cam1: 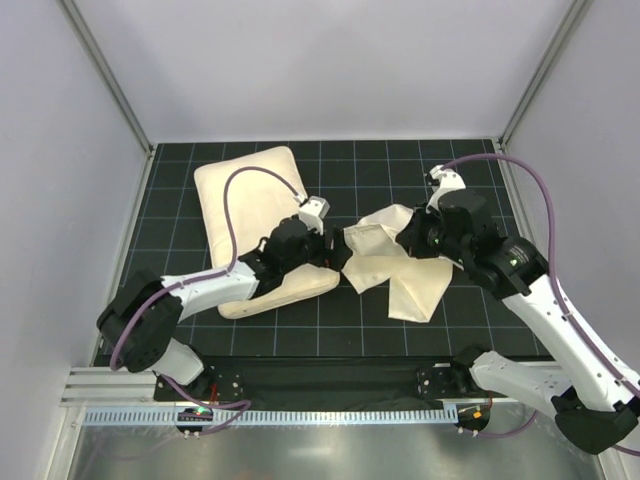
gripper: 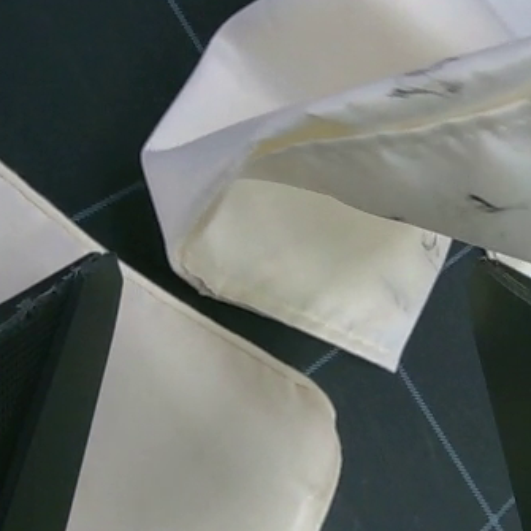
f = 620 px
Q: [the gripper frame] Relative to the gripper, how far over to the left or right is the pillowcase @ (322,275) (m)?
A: right 0.010
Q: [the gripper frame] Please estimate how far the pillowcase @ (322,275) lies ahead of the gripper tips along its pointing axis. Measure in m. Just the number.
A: 0.064
